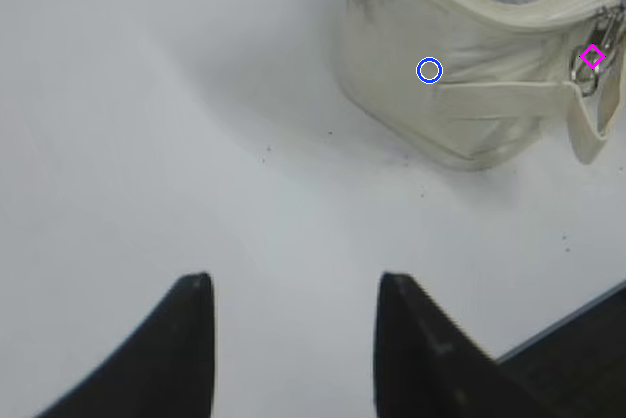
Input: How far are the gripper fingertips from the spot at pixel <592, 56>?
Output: 32.2 centimeters
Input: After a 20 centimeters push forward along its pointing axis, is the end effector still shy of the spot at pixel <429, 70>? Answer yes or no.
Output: yes
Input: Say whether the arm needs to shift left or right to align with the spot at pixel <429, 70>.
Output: right
